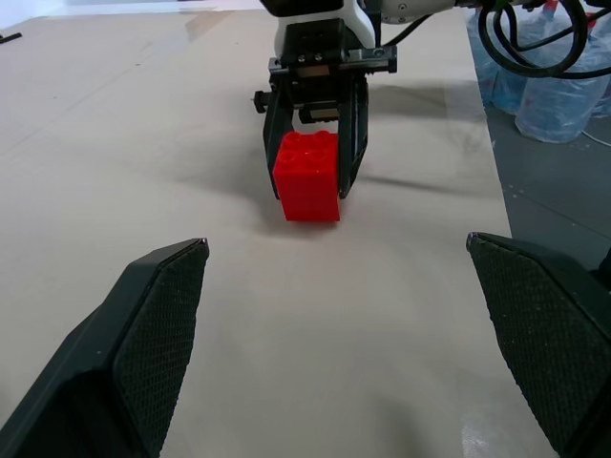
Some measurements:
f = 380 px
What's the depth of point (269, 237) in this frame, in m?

0.217 metres

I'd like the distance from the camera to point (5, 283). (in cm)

20.8 centimetres

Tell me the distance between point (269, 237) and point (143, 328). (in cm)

15.3 centimetres

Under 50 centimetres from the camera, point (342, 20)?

yes

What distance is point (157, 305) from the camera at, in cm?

7.0 centimetres

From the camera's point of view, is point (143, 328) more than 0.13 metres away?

no

